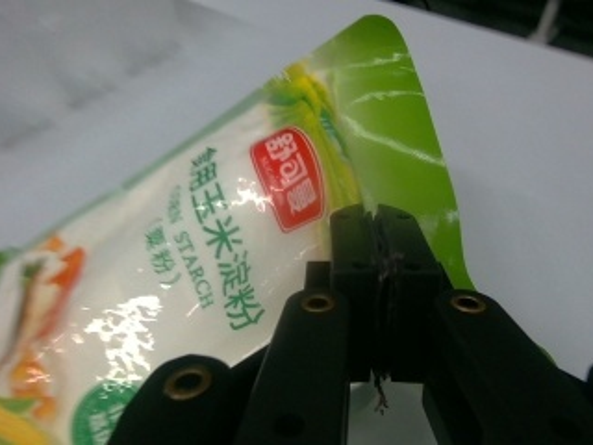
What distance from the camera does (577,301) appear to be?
0.173 metres

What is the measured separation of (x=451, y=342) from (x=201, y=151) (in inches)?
5.11

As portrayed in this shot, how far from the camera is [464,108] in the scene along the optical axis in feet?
0.854

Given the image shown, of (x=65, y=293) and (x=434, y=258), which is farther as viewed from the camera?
(x=65, y=293)

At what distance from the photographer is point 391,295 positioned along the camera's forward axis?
0.256 feet

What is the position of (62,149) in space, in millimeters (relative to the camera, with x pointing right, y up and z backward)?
(-149, 47, -270)

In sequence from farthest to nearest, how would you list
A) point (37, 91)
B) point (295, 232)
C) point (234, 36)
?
point (234, 36)
point (37, 91)
point (295, 232)

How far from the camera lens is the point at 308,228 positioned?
0.132 m

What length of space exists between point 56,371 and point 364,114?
0.433 ft

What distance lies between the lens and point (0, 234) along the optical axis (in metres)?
0.230

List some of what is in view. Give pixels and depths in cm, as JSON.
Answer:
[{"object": "pouch", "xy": [214, 230], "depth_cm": 14.1}]

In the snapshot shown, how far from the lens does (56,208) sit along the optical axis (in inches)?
9.38

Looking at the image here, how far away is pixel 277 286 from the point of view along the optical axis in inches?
4.95

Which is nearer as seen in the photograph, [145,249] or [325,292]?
[325,292]

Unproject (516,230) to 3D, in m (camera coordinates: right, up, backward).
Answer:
(0.113, -0.004, -0.199)

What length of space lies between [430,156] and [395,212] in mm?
47

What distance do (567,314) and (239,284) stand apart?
0.146 m

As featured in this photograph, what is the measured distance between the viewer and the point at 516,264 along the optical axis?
187mm
